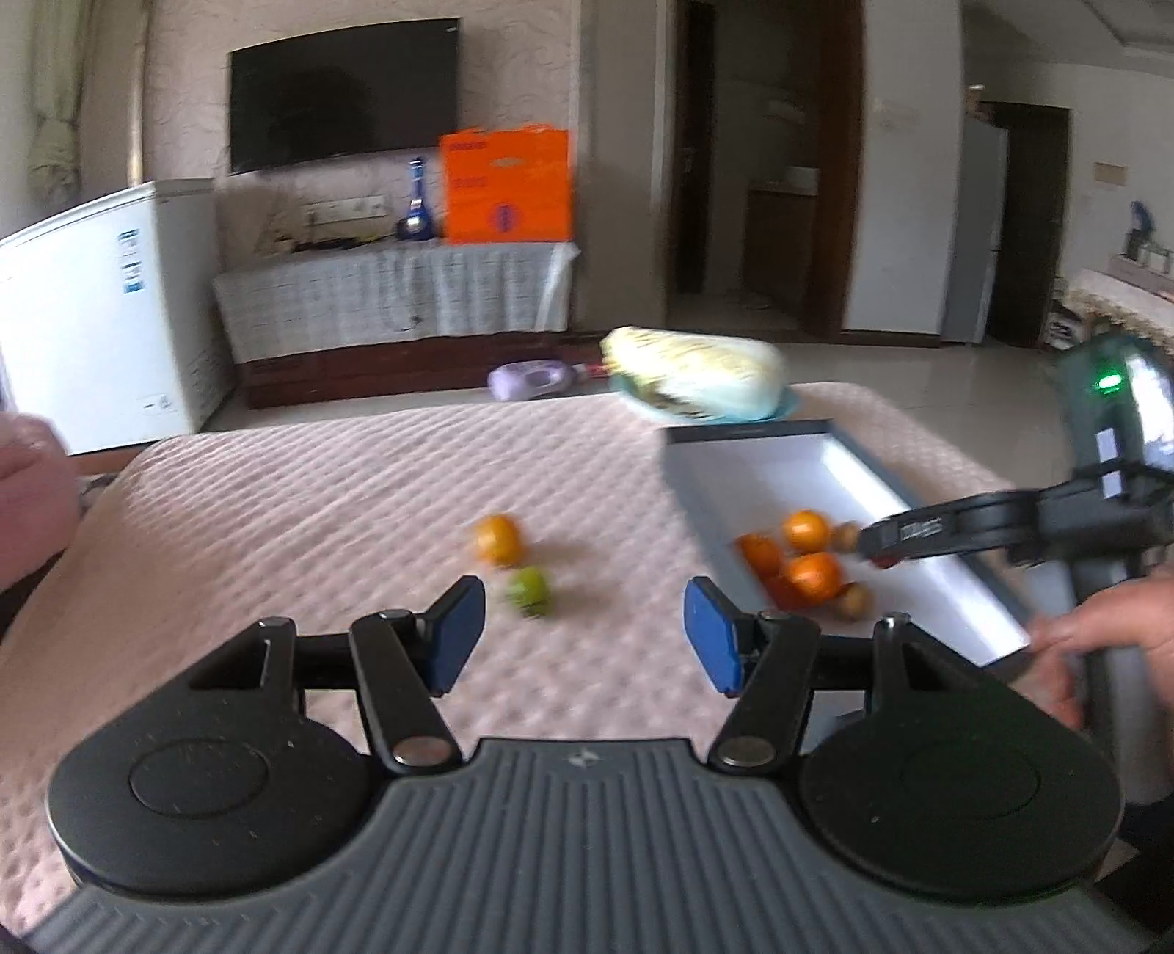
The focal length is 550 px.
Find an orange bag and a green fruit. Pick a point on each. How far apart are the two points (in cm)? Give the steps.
Orange bag: pixel (507, 183), depth ≈ 157.0 cm
Green fruit: pixel (527, 591), depth ≈ 31.8 cm
Offset across the image ≈ 97.7 cm
Depth offset = 157.0 − 31.8 = 125.2 cm
Straight-line distance = √(offset across the image² + depth offset²) = √(97.7² + 125.2²) = 158.8 cm
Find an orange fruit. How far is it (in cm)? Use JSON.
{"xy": [808, 531], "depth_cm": 36.2}
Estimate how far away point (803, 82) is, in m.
2.895
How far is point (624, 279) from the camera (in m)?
2.216
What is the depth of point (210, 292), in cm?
159.8
